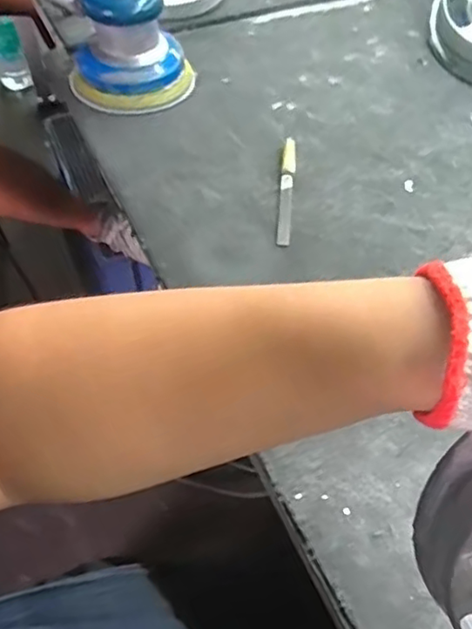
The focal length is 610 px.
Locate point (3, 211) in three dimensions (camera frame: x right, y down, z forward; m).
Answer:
(-0.352, -0.148, 1.008)

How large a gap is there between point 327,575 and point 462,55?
55.9cm

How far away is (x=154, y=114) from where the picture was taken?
1.995 feet

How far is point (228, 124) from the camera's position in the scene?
60.6 cm

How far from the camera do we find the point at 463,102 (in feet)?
2.06

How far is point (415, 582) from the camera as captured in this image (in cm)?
33.0

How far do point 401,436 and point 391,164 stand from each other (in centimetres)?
27.8

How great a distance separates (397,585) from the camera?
12.95 inches

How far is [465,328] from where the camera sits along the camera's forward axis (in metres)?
0.17

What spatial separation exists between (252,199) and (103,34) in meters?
0.21

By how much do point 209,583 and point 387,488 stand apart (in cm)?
23.9

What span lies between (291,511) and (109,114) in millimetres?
417

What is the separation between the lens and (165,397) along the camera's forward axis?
24.7cm

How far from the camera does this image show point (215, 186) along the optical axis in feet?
1.80

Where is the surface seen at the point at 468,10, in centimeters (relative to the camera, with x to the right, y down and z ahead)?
(26.6, -33.4, 71.6)

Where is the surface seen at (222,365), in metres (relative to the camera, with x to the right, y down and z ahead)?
(-0.004, 0.021, 0.229)

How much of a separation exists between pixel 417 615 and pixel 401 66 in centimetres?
55.5

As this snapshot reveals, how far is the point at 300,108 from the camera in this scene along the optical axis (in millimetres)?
617
